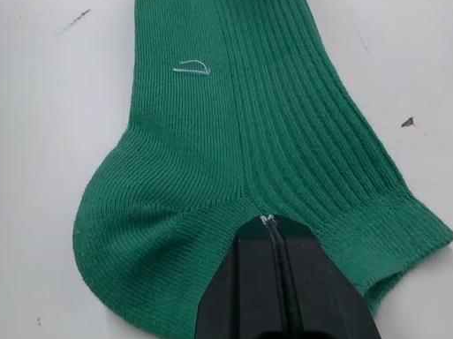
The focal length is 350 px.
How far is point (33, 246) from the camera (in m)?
0.11
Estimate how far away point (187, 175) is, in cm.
10.7
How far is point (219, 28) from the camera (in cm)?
14.2
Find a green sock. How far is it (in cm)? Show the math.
Pixel: (259, 132)
Opposite edges: (75, 257), (345, 90)
Apparent size = sqrt((345 - 75)^2 + (257 - 90)^2) = 317 px
Physical size ≈ 9.8 cm
Depth = focal length * physical size / apparent size = 350 * 9.8 / 317 = 10.8 cm
